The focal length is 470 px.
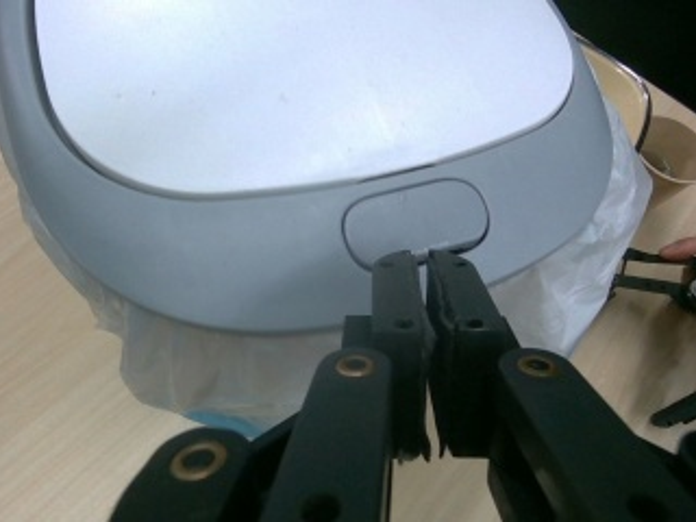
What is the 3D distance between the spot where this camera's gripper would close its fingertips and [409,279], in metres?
0.023

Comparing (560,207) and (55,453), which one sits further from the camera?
(55,453)

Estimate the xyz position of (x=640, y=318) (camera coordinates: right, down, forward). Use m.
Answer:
(0.257, 0.051, 0.398)

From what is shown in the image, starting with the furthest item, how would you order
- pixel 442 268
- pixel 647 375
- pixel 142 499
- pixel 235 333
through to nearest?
pixel 647 375
pixel 235 333
pixel 442 268
pixel 142 499

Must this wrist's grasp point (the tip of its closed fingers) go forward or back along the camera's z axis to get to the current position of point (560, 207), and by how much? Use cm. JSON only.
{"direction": "forward", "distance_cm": 2.4}

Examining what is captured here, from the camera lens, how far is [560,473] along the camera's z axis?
5.1cm

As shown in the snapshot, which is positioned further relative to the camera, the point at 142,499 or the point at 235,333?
the point at 235,333

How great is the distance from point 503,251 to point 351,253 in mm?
43

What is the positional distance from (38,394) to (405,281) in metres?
0.342

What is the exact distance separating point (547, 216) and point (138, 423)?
30.6cm

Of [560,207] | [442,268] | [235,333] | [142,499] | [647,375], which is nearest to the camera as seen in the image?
[142,499]

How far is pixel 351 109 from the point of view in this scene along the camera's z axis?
0.450ft

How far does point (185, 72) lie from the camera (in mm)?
136

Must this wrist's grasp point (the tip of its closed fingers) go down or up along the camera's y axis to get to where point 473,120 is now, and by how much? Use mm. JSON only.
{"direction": "up", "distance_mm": 50}

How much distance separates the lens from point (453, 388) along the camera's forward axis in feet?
0.254

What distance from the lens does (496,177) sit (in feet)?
0.445

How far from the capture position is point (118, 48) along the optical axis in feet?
0.452

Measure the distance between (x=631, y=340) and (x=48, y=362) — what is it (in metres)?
0.456

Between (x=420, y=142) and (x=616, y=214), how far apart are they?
76mm

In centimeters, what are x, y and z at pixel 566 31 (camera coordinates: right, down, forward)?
(7.9, -8.3, 16.6)

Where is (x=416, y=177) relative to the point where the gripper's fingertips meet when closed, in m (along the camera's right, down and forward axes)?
(0.003, -0.031, 0.018)

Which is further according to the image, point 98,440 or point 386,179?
point 98,440

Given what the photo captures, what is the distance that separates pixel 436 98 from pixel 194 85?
0.070 metres

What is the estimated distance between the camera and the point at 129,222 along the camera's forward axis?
0.392ft

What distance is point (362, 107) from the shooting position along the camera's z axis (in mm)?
138

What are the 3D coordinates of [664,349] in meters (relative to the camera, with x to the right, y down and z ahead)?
(0.272, 0.076, 0.388)

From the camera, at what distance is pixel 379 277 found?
0.303 ft
